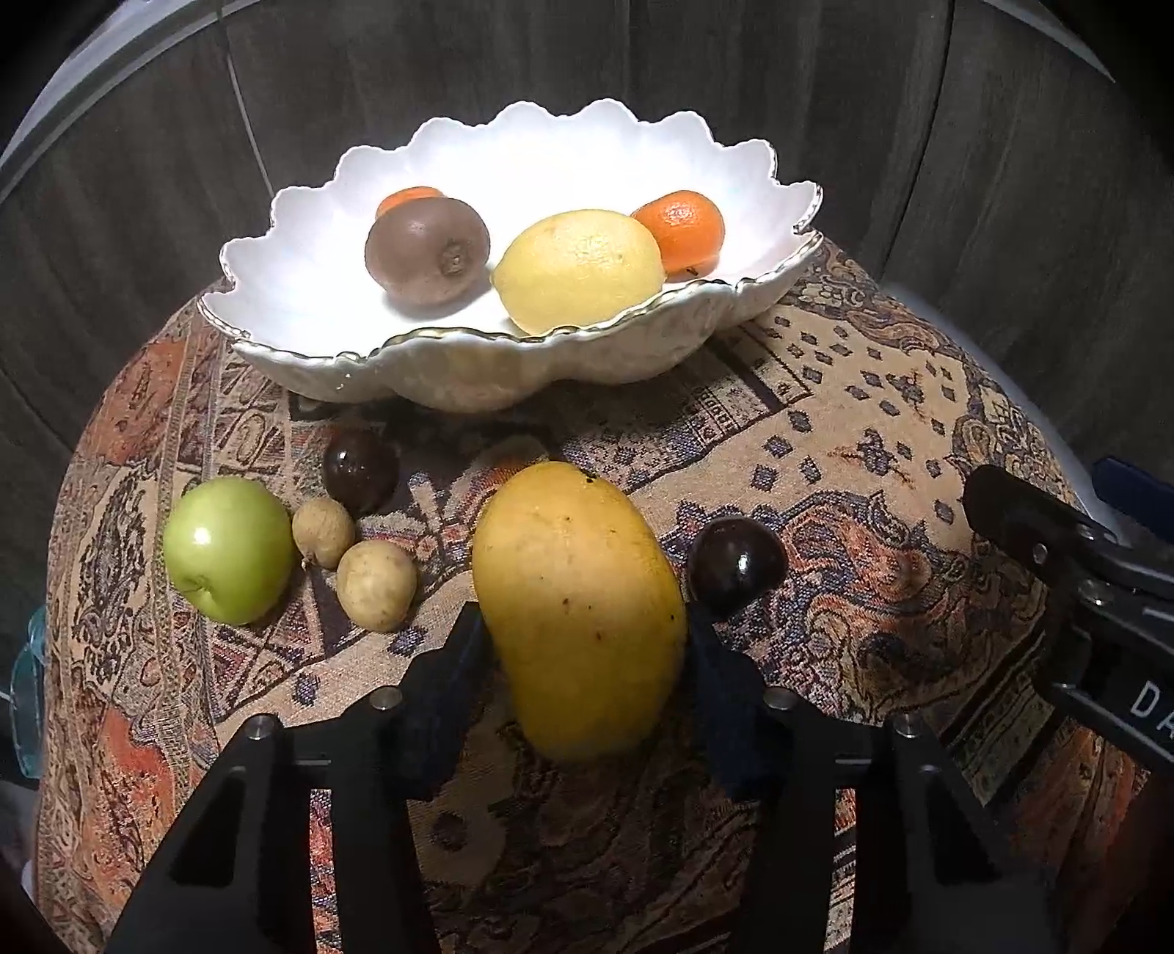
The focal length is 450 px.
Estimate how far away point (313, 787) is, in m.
0.062
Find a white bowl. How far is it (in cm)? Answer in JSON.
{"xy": [294, 293], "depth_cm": 17.6}
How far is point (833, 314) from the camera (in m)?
0.196
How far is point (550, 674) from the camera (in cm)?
9.2
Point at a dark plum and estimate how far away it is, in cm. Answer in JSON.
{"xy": [360, 470], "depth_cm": 13.7}
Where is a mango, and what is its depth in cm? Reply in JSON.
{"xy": [580, 609], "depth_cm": 9.5}
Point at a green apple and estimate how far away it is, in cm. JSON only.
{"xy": [230, 549], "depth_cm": 10.2}
